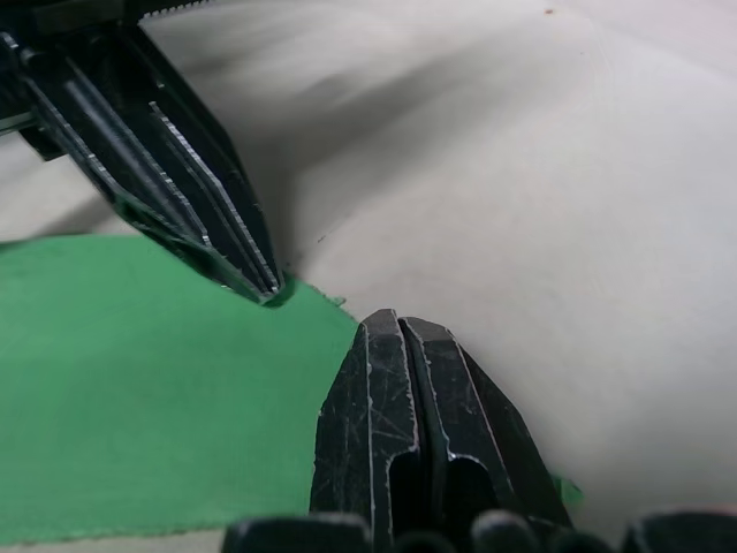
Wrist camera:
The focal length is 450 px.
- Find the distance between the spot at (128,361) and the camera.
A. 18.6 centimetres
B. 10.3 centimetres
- B
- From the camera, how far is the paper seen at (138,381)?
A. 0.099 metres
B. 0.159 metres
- A
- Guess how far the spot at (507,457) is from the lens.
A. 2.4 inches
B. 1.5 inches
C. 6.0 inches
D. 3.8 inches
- A
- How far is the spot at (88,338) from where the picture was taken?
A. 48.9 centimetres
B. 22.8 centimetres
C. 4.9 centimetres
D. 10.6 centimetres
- D
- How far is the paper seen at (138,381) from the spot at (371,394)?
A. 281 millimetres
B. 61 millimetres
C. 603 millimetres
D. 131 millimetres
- B
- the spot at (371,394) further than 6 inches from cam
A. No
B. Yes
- A
